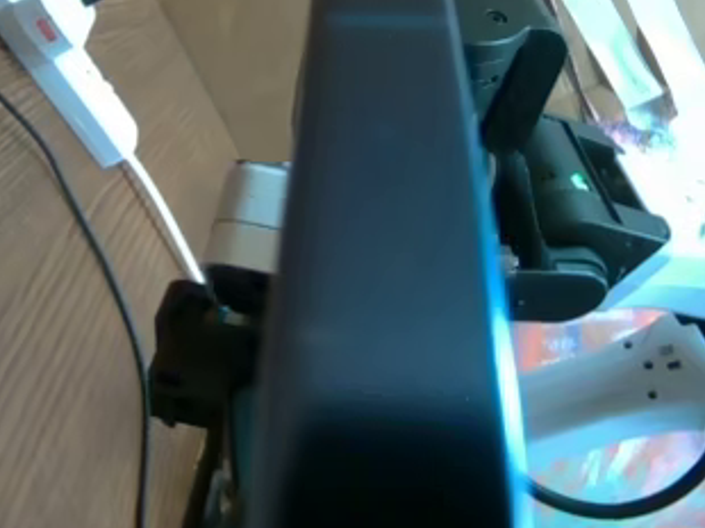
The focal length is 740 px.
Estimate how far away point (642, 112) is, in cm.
94.9
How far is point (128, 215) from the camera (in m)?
0.617
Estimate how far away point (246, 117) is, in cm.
97.5
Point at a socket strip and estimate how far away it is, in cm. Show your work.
Position in the image: (51, 14)
Edge pixels: (19, 62), (92, 8)
Apparent span = sqrt((92 - 19)^2 + (62 - 8)^2) = 91 px
True span: about 6.7 cm
Distance = focal length * true span / apparent span = 740 * 6.7 / 91 = 54.5 cm
